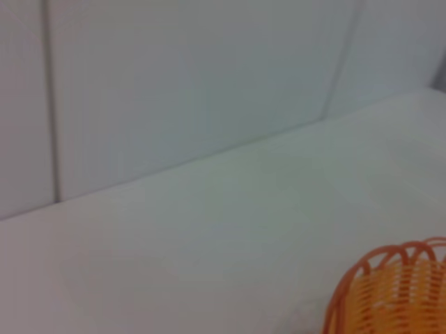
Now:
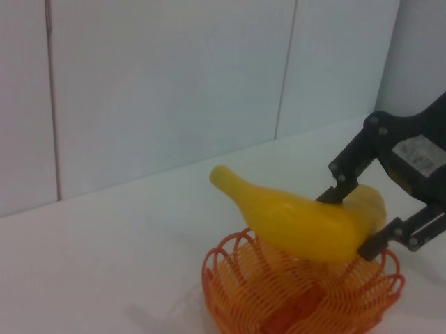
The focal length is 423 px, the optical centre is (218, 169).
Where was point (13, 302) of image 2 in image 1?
out of view
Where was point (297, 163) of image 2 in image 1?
[346, 153]
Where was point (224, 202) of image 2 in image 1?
[259, 213]
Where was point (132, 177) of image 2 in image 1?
[145, 166]
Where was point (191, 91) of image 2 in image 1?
[229, 60]
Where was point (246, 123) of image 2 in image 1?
[288, 97]
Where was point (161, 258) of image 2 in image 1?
[179, 307]
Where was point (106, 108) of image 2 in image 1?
[117, 84]
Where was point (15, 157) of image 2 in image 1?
out of view
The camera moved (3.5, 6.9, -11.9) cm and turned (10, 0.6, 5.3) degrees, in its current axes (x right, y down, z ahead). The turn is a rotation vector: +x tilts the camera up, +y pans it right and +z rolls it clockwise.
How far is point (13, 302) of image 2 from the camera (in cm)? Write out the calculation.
In image 1: out of view, so can't triangulate
Depth by eye: about 33.6 cm
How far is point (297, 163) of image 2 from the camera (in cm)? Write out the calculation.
In image 1: (346, 153)
Lens distortion: small
Corrected for the turn = (346, 153) rotated by (-10, -0.6, -5.3) degrees = (343, 215)
Disparity in y = 215 - 163 = 52 px
Pixels from centre = 215 - 169 = 46 px
Depth = (focal length * move down - pixels from centre * move ahead) / disparity = (423 * 6.9 - 46 * (-11.9)) / 52 = (2918.7 - (-547.4)) / 52 = 3466.1 / 52 = 66.7 cm
